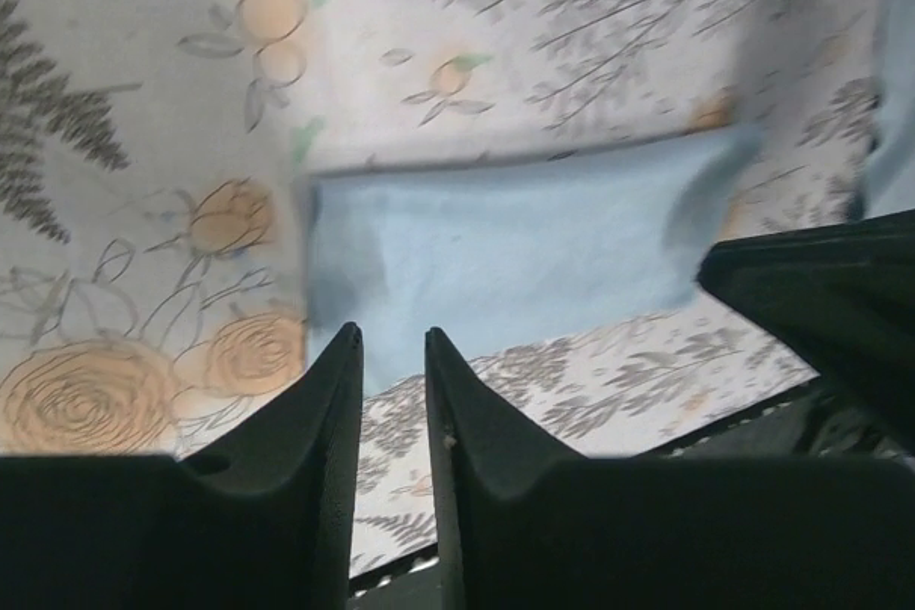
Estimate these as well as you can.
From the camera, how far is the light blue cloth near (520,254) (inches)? approx. 7.1 in
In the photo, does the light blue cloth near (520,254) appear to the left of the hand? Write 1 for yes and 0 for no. 0
